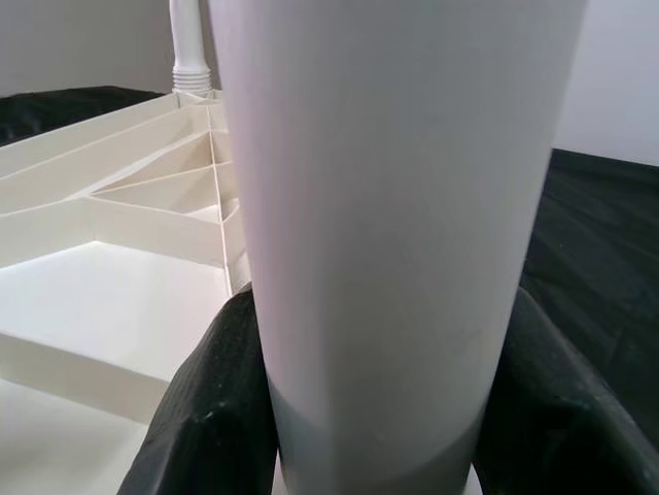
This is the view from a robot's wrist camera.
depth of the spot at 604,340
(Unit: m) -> Around 0.235 m.
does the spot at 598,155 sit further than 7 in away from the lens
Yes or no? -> yes
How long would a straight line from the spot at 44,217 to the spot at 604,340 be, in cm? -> ~34.5 cm
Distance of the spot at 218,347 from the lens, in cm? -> 6.3 cm, roughly.
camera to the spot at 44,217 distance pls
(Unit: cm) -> I'd say 26.1 cm.
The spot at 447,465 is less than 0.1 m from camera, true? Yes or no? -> yes
